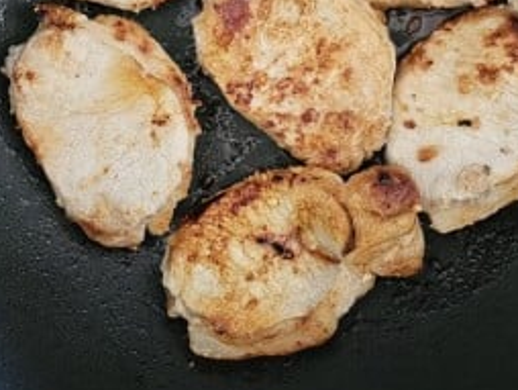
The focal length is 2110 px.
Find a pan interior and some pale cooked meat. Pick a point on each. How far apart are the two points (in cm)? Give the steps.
Pan interior: at (105, 313), depth ≈ 76.3 cm
Pale cooked meat: at (284, 260), depth ≈ 74.1 cm
Gap in the image plane ≈ 6.8 cm
Depth gap = 76.3 - 74.1 = 2.2 cm
Total distance = sqrt(gap in the image plane^2 + depth gap^2) = sqrt(6.8^2 + 2.2^2) = 7.1 cm
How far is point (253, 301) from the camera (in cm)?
74.1
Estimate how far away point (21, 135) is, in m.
0.757
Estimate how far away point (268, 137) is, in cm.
76.5
